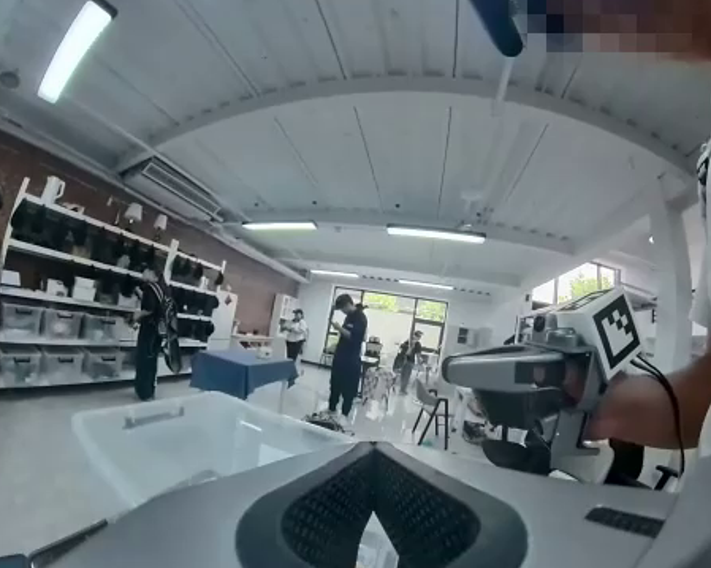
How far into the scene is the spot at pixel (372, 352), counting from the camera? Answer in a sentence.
In this image, the depth of the spot at pixel (372, 352) is roughly 501 cm.
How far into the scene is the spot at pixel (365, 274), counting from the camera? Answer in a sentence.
In this image, the depth of the spot at pixel (365, 274) is roughly 519 cm.
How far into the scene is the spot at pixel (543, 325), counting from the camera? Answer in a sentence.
In this image, the depth of the spot at pixel (543, 325) is roughly 21 cm.
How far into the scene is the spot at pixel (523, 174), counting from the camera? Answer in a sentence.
In this image, the depth of the spot at pixel (523, 174) is roughly 192 cm.
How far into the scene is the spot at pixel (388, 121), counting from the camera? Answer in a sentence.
In this image, the depth of the spot at pixel (388, 121) is roughly 179 cm.
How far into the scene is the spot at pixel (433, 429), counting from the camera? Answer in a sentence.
In this image, the depth of the spot at pixel (433, 429) is roughly 275 cm.
